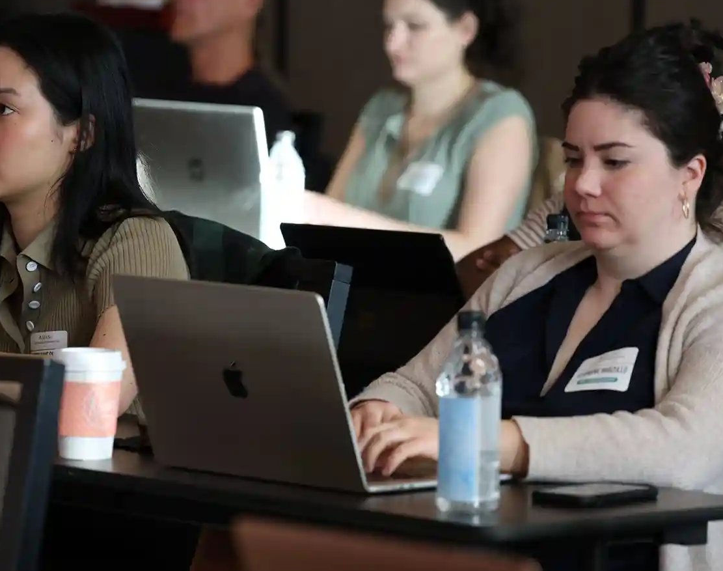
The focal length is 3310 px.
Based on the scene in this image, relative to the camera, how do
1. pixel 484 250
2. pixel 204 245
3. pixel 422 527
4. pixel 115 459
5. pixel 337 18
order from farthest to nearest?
pixel 337 18, pixel 484 250, pixel 204 245, pixel 115 459, pixel 422 527

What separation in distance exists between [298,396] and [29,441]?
0.70 m

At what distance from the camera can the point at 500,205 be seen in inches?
319

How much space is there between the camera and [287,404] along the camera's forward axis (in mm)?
3615

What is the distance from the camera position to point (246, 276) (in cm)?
490

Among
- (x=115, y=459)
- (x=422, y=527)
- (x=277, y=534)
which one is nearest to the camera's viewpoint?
(x=277, y=534)

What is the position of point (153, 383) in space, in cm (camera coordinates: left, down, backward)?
(24, 11, -389)

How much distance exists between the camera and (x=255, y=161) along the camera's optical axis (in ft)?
23.5

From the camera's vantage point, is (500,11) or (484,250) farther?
(500,11)

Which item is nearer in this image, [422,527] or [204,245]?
[422,527]

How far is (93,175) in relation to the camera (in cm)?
515

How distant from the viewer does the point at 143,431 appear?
427 cm

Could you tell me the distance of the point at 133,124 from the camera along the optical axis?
17.5 feet

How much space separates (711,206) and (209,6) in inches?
255

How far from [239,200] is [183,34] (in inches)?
148

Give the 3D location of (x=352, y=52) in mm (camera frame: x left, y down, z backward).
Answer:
(36, -933, -13246)

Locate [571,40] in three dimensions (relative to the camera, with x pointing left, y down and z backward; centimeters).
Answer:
(-76, -89, -1195)

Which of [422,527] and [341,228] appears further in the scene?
[341,228]

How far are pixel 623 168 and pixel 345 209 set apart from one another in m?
3.19

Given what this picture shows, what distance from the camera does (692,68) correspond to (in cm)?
454

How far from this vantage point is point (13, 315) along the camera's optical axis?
518 cm

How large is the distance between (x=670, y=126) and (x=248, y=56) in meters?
6.42
